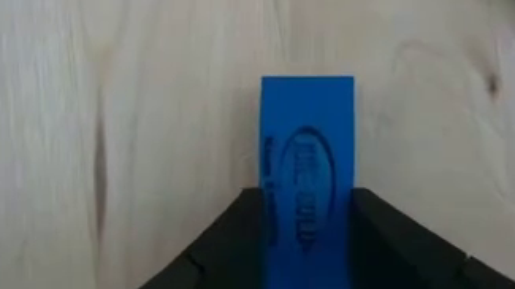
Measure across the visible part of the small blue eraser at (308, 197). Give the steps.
True span ≈ 1.6 cm
Endpoints: (265, 197), (349, 197)
Span in the image = 349 - 265 = 84 px
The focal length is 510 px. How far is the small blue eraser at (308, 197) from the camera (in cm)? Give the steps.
Distance from the camera = focal length · true span / span in the image = 510 · 1.6 / 84 = 9.7 cm
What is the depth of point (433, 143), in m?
0.105
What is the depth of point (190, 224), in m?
0.103
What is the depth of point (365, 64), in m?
0.105
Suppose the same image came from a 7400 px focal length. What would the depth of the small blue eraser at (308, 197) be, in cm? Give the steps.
Distance from the camera = focal length · true span / span in the image = 7400 · 1.6 / 84 = 141.0 cm
